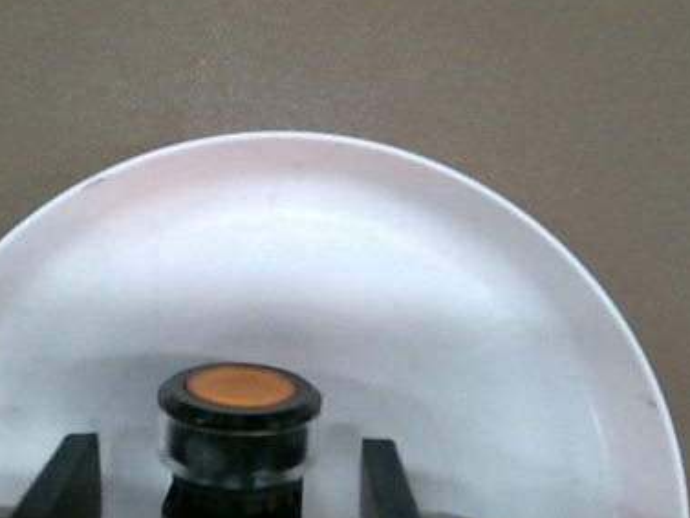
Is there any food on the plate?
No, there is no food visible on the plate.

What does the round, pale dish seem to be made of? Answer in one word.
Plastic

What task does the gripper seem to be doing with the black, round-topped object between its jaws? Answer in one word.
Grasping

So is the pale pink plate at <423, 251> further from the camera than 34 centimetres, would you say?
Nope.

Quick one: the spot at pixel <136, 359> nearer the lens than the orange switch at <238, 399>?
Nope.

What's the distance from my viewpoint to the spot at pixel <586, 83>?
18.5 centimetres.

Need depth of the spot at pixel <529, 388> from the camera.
17.4 centimetres.

